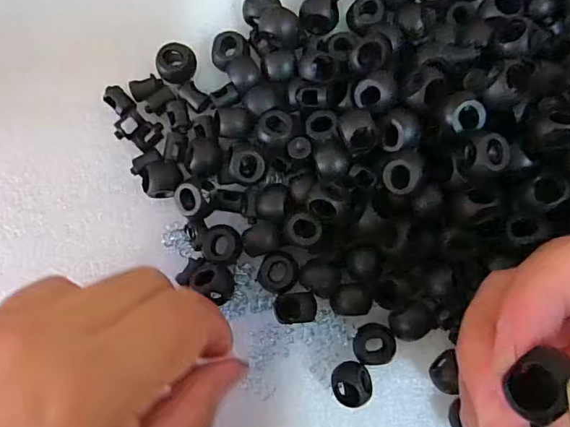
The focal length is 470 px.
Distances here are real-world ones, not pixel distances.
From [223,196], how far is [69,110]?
8.6 centimetres

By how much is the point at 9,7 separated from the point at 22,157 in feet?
0.241

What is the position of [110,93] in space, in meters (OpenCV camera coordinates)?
(-0.079, -0.055, 0.213)

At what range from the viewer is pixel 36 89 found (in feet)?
0.727

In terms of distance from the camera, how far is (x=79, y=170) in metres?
0.219

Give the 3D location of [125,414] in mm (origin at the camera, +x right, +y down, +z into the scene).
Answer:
(-43, 54, 126)

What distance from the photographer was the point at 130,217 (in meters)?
0.215

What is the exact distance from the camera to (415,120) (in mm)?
185

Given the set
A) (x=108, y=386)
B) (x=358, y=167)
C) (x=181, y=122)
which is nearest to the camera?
(x=108, y=386)

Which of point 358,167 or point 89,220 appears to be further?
point 89,220

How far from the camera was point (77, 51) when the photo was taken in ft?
0.728

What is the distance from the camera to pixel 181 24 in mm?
226

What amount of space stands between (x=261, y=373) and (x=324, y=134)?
10.6cm

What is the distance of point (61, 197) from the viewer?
21.8cm

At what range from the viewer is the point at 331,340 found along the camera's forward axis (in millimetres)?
204

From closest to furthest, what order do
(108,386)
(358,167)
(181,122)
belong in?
(108,386) < (358,167) < (181,122)

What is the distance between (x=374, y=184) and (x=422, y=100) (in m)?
0.037

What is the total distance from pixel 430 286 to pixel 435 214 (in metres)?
0.030

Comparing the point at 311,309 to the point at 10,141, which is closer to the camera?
the point at 311,309

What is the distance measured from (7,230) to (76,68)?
0.082 metres

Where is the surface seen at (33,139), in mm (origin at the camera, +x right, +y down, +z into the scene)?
(-118, -35, 220)

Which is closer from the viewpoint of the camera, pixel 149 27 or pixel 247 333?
pixel 247 333

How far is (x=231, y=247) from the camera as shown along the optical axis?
0.201m
